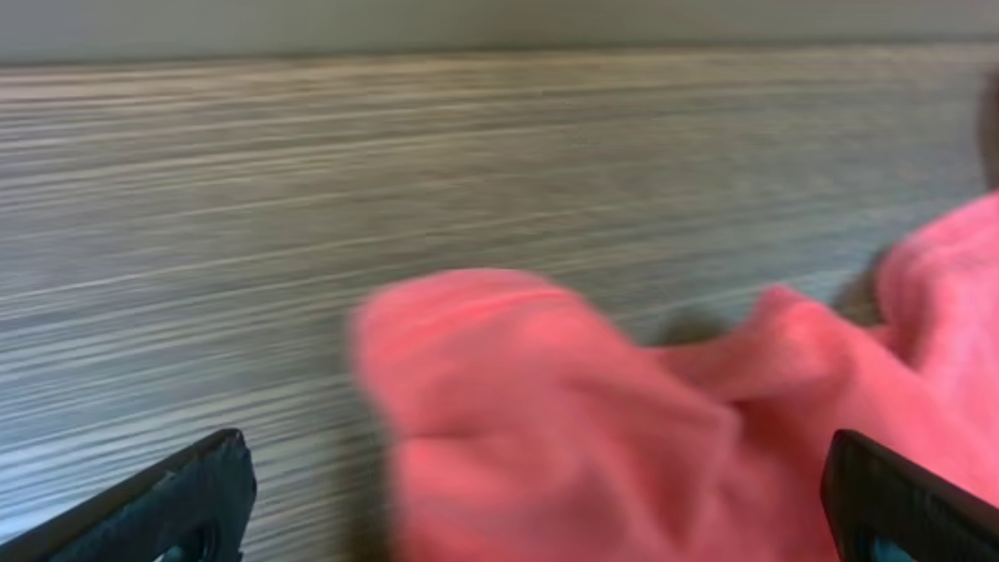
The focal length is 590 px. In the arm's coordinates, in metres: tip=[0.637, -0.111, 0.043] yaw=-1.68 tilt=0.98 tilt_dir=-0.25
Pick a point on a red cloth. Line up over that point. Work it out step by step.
Red cloth: pixel (601, 457)
Spot straight below the gripper: (502, 487)
Error right in the image ≈ 0.021 m
Error up in the image ≈ 0.007 m
Image right, in the arm's axes = (cos(yaw), sin(yaw)) = (cos(-1.68), sin(-1.68)) = (-0.109, -0.994)
Image up, in the arm's axes = (-sin(yaw), cos(yaw)) = (0.994, -0.109)
Move = error right × image right + error up × image up = 0.021 × (-0.109, -0.994) + 0.007 × (0.994, -0.109) = (0.005, -0.022) m
Target = tip + move = (0.637, -0.111) + (0.005, -0.022) = (0.642, -0.133) m
Length of the move = √(0.005² + (-0.022)²) = 0.023 m
Lined up before the move (within 0.02 m)? 0.023 ≥ 0.02, so no
